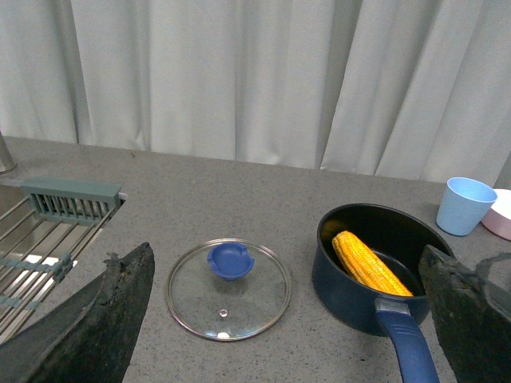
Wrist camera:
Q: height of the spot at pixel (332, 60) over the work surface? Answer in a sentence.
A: Its height is 23.5 cm.
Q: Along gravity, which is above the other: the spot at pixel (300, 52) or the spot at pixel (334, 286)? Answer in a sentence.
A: It's the spot at pixel (300, 52).
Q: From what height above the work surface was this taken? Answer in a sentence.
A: It's 34.8 cm up.
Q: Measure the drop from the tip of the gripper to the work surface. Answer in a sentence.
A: I'd estimate 27.6 cm.
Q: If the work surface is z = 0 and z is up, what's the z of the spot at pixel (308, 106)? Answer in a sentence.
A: Its height is 14.8 cm.
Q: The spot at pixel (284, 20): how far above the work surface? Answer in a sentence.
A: It's 29.6 cm up.
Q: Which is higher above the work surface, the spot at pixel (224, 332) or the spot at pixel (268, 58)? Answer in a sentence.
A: The spot at pixel (268, 58) is higher.
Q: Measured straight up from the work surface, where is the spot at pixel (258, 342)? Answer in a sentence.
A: Its height is 0.0 cm.
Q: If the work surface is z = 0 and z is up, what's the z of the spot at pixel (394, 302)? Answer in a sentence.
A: Its height is 7.7 cm.
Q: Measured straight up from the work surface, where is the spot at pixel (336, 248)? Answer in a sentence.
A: Its height is 4.1 cm.
